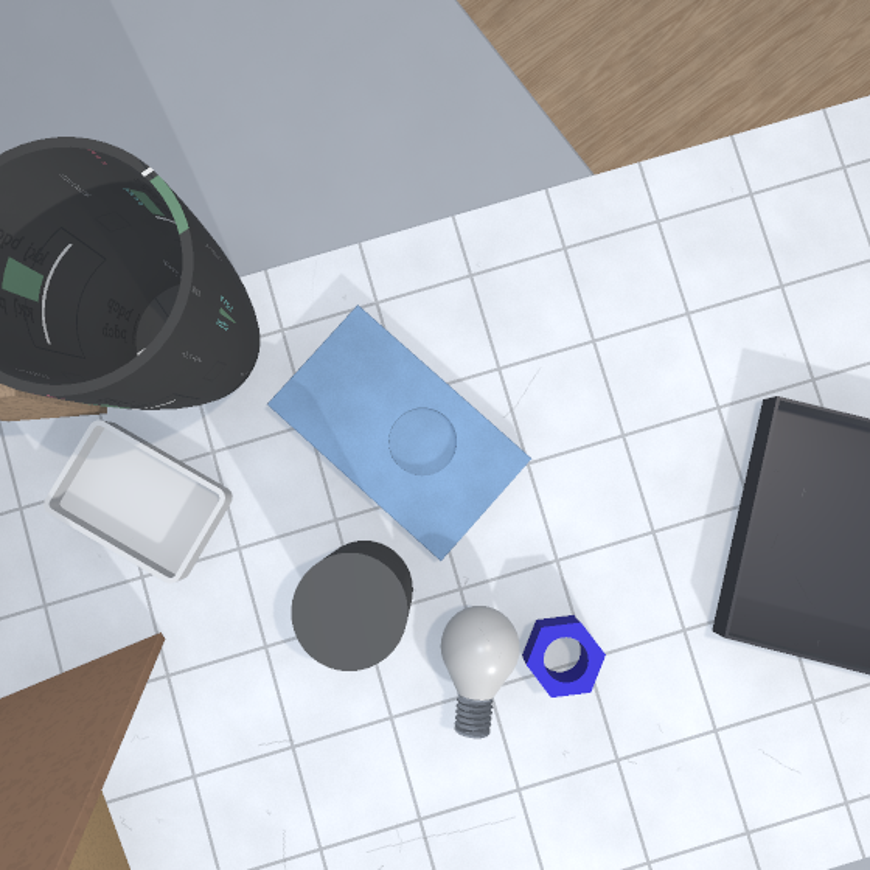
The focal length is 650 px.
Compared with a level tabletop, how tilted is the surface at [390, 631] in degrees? 0
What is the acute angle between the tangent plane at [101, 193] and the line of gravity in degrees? 2
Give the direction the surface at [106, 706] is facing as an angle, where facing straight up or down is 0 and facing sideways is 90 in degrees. 67
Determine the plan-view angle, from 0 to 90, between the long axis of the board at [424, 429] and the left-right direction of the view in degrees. 42
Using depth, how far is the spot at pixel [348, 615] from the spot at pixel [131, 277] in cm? 19
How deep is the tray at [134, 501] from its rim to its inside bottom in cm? 1
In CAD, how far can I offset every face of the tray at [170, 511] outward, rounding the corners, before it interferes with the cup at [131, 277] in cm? 2
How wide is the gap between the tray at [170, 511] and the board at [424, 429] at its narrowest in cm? 4
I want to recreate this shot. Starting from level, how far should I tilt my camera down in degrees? 86
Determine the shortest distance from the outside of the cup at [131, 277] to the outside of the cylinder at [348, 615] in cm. 9
